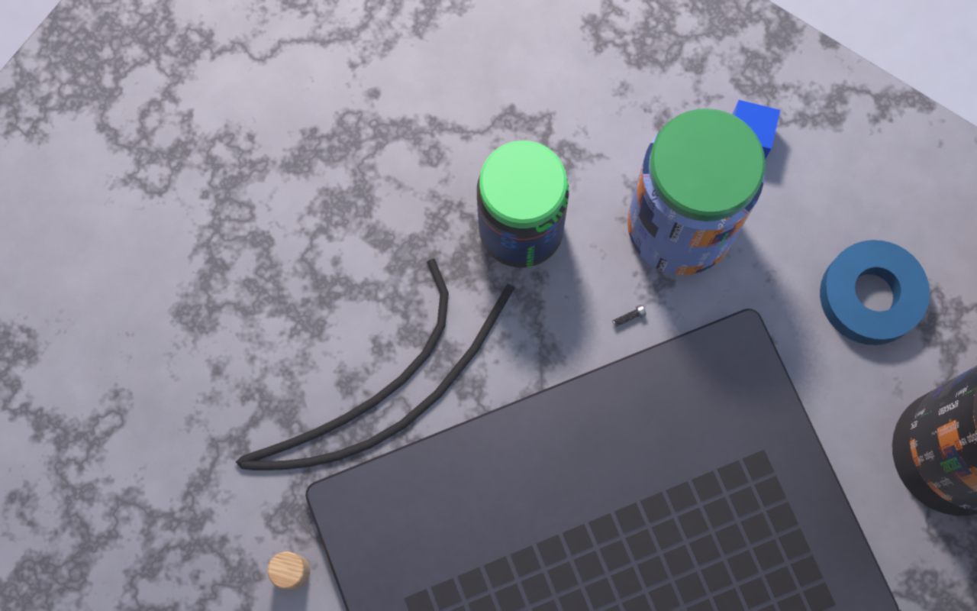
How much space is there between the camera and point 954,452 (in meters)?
0.75

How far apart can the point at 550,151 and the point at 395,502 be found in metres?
0.26

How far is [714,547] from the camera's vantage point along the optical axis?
2.746 feet

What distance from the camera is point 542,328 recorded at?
0.89m

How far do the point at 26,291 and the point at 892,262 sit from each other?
0.62m

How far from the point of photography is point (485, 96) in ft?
3.06

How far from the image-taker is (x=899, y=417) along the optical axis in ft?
2.85

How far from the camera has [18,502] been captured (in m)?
0.86

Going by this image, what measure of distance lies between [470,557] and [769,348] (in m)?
0.25

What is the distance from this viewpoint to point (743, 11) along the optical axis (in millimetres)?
949

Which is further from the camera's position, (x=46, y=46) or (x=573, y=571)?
(x=46, y=46)

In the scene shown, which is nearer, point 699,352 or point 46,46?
point 699,352

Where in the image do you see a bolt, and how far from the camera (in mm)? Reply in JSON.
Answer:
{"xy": [630, 316], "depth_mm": 883}

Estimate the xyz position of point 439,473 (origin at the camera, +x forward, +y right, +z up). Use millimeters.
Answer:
(852, -34, -115)

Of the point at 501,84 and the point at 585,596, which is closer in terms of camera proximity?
the point at 585,596

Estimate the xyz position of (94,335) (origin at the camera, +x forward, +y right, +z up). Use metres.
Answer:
(0.892, -0.281, -0.021)

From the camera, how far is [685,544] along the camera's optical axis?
0.84 meters

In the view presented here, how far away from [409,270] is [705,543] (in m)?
0.28
